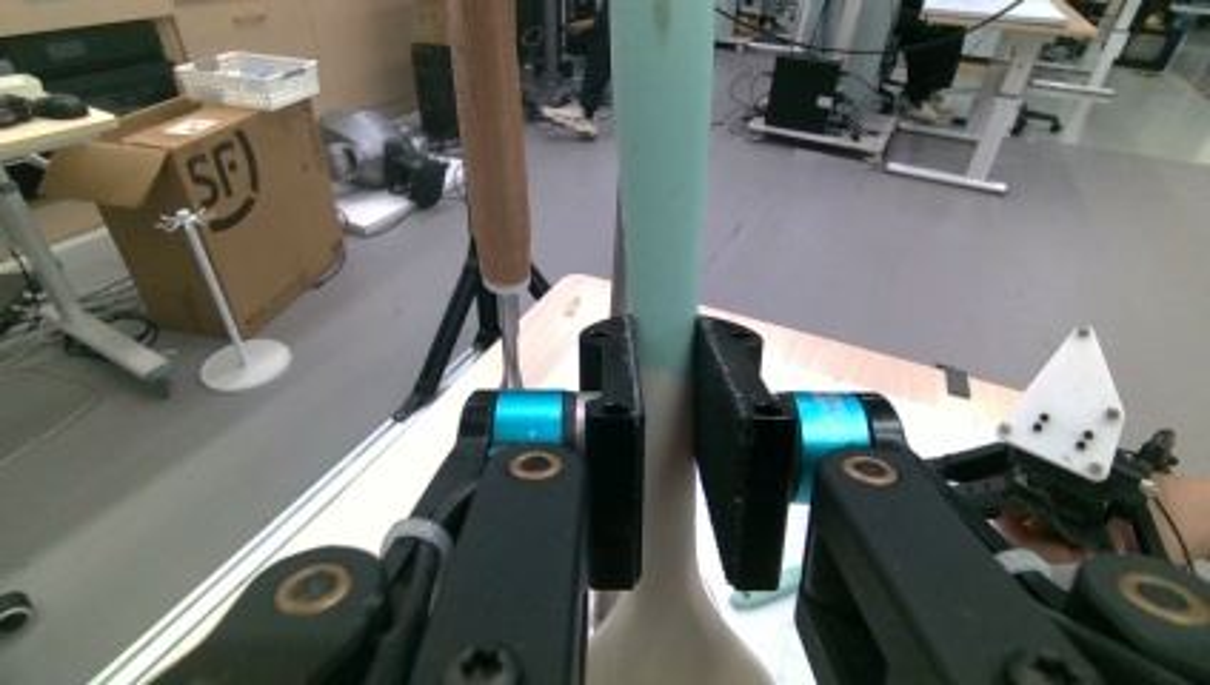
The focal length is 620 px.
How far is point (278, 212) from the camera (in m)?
1.712
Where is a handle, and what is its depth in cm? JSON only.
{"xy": [492, 229], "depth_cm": 19.7}
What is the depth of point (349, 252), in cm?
207.7
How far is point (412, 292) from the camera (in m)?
1.899
